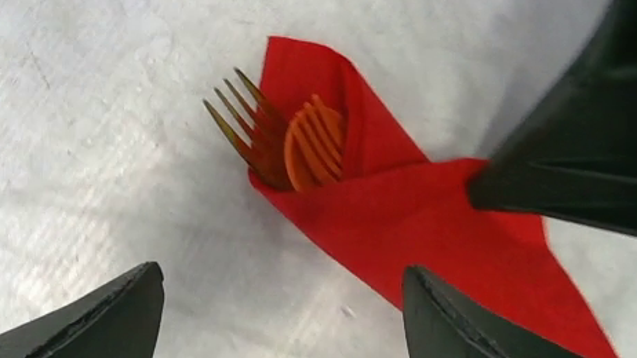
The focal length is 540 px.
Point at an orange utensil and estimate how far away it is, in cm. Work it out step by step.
Position in the image: (315, 134)
Edges: (314, 95), (314, 187)
Size in the image = 187 − 95 = 92 px
True size ≈ 3.7 cm
Depth = focal length × true size ÷ size in the image = 540 × 3.7 ÷ 92 = 21.7 cm
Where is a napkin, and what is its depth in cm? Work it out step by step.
Position in the image: (397, 212)
Edges: (377, 291), (475, 159)
Size in the image = √((475 − 377)² + (291 − 159)²) = 164 px
True size ≈ 7.1 cm
Depth = focal length × true size ÷ size in the image = 540 × 7.1 ÷ 164 = 23.4 cm
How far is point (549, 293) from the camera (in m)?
0.240
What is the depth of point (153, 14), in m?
0.215
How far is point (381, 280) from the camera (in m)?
0.222
